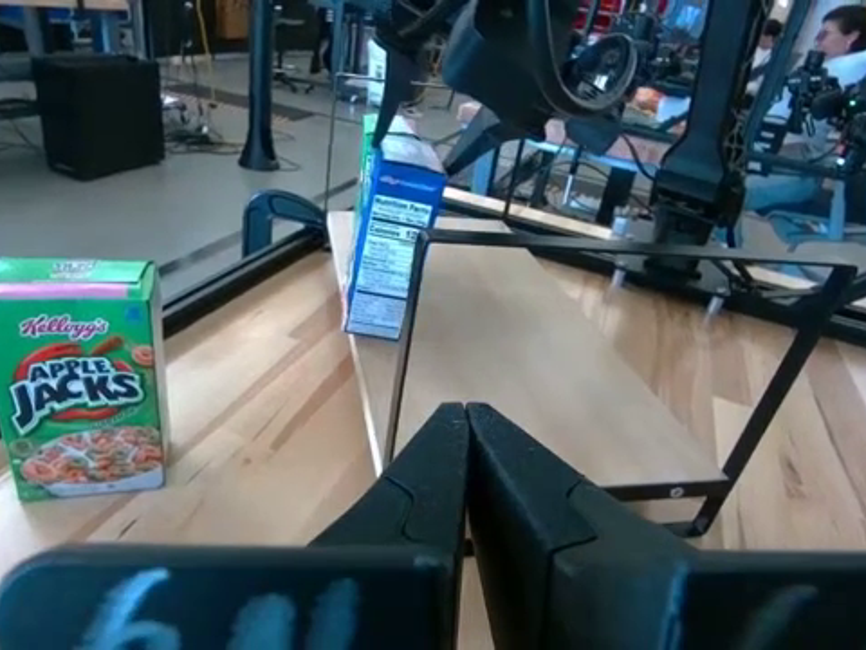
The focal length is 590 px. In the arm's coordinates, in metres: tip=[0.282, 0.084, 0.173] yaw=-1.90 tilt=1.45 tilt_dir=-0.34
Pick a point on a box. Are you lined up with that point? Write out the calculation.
Box: pixel (65, 313)
Going straight down, the gripper lands: below the image
Offset right in the image: about -0.160 m
Offset up in the image: about 0.145 m
Image right, in the arm's axes = (cos(yaw), sin(yaw)) = (cos(-1.90), sin(-1.90)) = (-0.323, -0.946)
Image up, in the arm's axes = (-sin(yaw), cos(yaw)) = (0.946, -0.323)
Move = offset right * image right + offset up * image up = -0.160 * (-0.323, -0.946) + 0.145 * (0.946, -0.323) = (0.189, 0.105) m
Goal = tip + move = (0.282, 0.084) + (0.189, 0.105) = (0.471, 0.189) m
Length of the move = sqrt(0.189^2 + 0.105^2) = 0.216 m
Lined up (within 0.02 m)? 0.216 >= 0.02, so no
